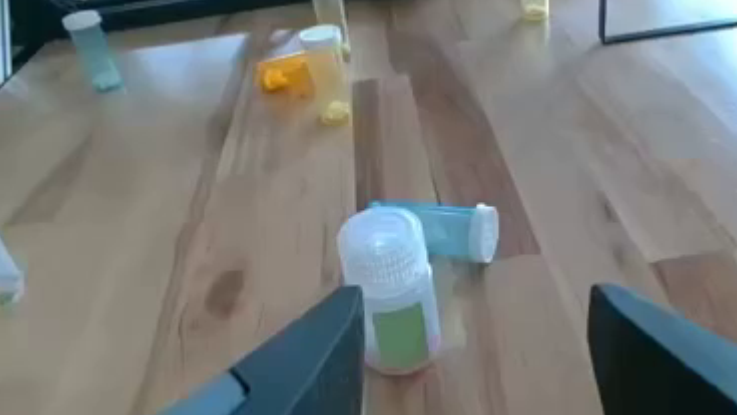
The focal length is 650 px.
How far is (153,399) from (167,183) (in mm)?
176

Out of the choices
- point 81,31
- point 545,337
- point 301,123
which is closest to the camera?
point 545,337

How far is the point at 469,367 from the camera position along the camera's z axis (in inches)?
10.03

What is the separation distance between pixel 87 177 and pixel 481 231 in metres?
0.278

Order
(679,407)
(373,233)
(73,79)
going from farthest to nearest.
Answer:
(73,79)
(373,233)
(679,407)

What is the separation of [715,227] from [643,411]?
0.251 metres

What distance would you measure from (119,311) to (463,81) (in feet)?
0.914

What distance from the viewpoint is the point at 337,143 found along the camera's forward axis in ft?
1.386

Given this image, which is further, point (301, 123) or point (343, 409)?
point (301, 123)

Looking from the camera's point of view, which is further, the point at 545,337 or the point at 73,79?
the point at 73,79

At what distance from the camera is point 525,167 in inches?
14.37

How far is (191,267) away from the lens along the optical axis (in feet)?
1.120

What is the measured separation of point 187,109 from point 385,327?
32.0 centimetres

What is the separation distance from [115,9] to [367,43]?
0.299 meters

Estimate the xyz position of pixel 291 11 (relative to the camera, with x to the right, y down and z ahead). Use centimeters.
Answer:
(-7.7, -19.9, 66.3)

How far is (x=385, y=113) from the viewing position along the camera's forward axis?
1.464 feet

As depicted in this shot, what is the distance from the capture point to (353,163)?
40.0 cm

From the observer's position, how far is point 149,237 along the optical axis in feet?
1.215

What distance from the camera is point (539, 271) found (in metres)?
0.293

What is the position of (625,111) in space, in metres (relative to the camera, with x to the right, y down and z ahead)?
(0.163, -0.061, 0.397)

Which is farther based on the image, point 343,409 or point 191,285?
point 191,285

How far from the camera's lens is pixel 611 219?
12.35 inches

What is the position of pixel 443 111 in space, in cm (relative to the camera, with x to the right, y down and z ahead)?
(5.2, -6.5, 43.6)
